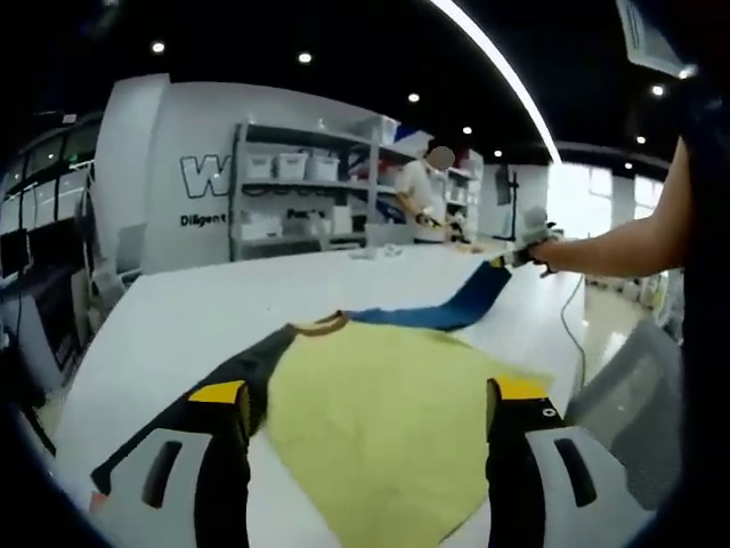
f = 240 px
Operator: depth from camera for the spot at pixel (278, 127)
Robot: around 1.85 m
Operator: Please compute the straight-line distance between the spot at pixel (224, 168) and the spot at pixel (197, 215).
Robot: around 0.57 m
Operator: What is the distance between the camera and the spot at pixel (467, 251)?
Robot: around 1.55 m
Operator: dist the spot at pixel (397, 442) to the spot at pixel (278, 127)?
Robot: around 2.42 m
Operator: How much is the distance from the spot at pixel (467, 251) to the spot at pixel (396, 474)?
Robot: around 1.55 m
